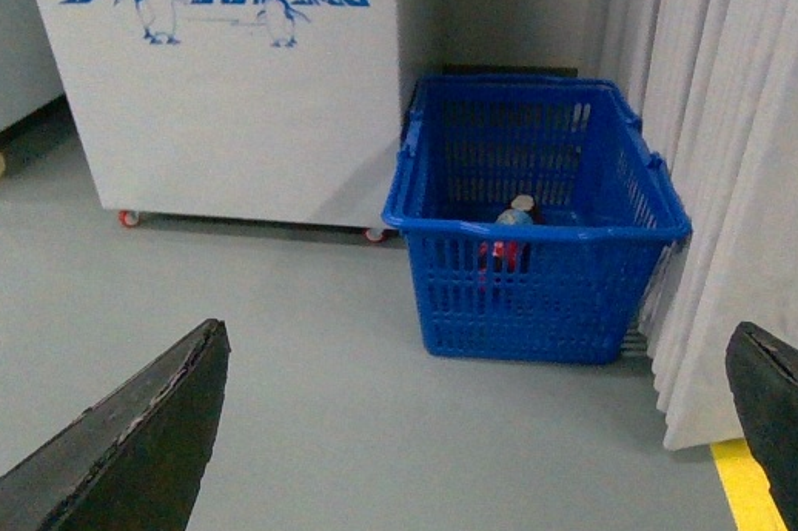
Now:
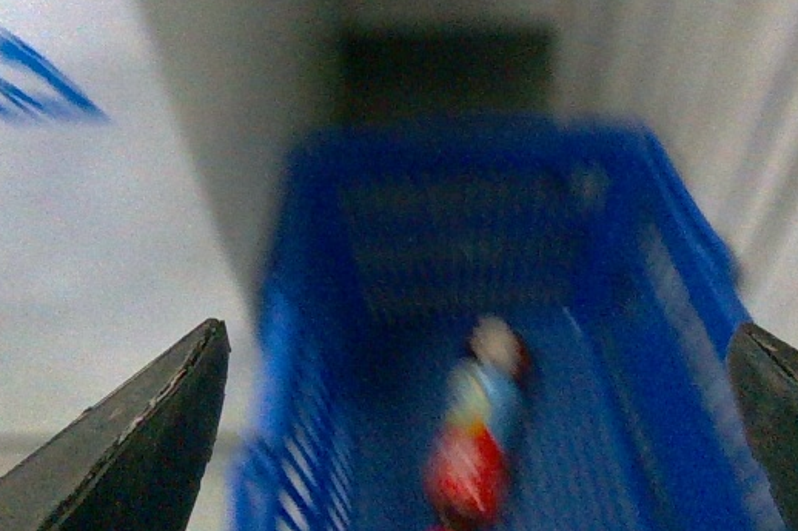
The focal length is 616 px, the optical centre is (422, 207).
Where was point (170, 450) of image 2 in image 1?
on the gripper
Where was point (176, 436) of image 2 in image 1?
on the gripper
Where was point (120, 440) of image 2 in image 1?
on the gripper
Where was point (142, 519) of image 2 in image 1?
on the gripper
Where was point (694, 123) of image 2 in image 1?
out of view
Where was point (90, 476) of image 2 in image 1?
on the gripper
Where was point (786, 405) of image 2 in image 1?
on the gripper
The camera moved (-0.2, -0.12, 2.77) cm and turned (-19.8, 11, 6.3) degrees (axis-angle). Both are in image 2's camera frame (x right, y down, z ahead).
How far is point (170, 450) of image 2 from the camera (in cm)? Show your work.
In image 1: it moves with the camera, so can't triangulate
Estimated depth: about 7.9 cm
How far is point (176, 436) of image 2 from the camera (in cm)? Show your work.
In image 1: it moves with the camera, so can't triangulate
Estimated depth: about 8.0 cm
